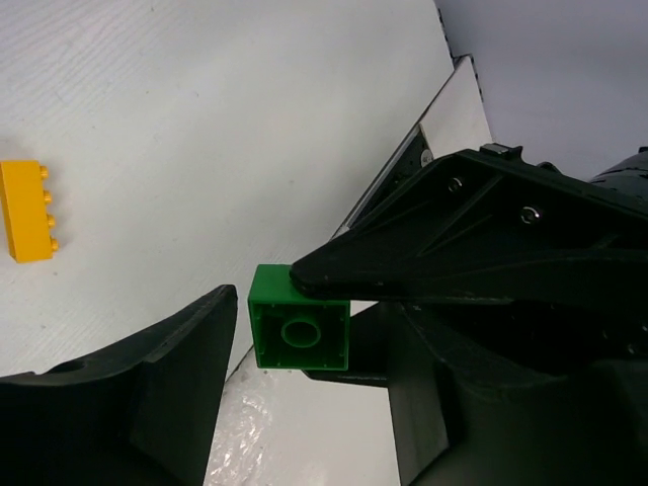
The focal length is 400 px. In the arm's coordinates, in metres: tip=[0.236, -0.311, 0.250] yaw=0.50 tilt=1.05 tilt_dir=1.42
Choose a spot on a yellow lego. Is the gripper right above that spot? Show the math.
Yellow lego: pixel (27, 222)
Spot straight below the gripper: (103, 245)
Offset right in the image ≈ -0.052 m
Offset up in the image ≈ 0.022 m
Image right, in the arm's axes = (cos(yaw), sin(yaw)) = (cos(0.50), sin(0.50)) = (0.878, 0.479)
Image up, in the arm's axes = (-sin(yaw), cos(yaw)) = (-0.479, 0.878)
Move = offset right · image right + offset up · image up = -0.052 · (0.878, 0.479) + 0.022 · (-0.479, 0.878) = (-0.056, -0.006) m
New position = tip + move = (0.236, -0.311) + (-0.056, -0.006) = (0.180, -0.317) m
Length of the move = √((-0.056)² + (-0.006)²) = 0.056 m
Lined up (within 0.02 m)? 0.056 ≥ 0.02, so no
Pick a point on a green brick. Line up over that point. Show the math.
Green brick: pixel (300, 333)
Spot straight below the gripper: (103, 245)
Offset right in the image ≈ -0.015 m (as if seen from straight overhead; perspective puts the point's pixel right of the landing spot)
Offset up in the image ≈ -0.008 m
Image right, in the arm's axes = (cos(yaw), sin(yaw)) = (cos(0.50), sin(0.50)) = (0.878, 0.479)
Image up, in the arm's axes = (-sin(yaw), cos(yaw)) = (-0.479, 0.878)
Move = offset right · image right + offset up · image up = -0.015 · (0.878, 0.479) + (-0.008) · (-0.479, 0.878) = (-0.009, -0.014) m
New position = tip + move = (0.236, -0.311) + (-0.009, -0.014) = (0.227, -0.325) m
Length of the move = √((-0.009)² + (-0.014)²) = 0.017 m
Lined up already (within 0.02 m)? 0.017 < 0.02, so yes
